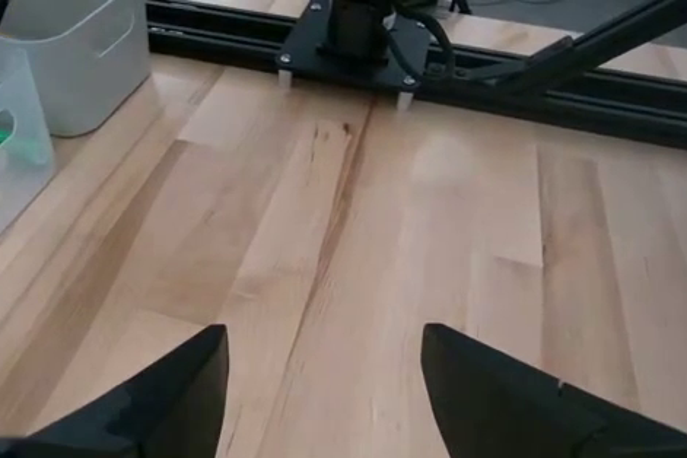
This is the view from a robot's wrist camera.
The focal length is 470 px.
to point at the black frame rail at (x=633, y=88) how must the gripper move in left right and up down
Centering the claw on the black frame rail at (x=633, y=88) means moving it 28.2 cm right and 6.3 cm up.
